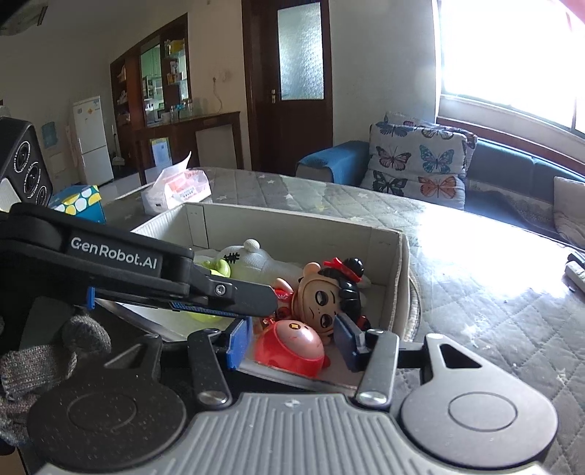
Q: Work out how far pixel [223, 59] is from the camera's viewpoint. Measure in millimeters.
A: It's 2040 millimeters away.
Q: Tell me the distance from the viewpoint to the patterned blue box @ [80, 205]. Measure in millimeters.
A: The patterned blue box @ [80, 205] sits about 380 millimeters away.
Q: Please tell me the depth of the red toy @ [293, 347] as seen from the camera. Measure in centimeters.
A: The depth is 16.1 centimeters.
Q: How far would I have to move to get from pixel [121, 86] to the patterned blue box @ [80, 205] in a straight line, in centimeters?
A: Somewhere around 452.5 centimeters.
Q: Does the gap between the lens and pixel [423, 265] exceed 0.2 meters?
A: Yes.
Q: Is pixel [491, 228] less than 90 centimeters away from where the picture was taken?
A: Yes.
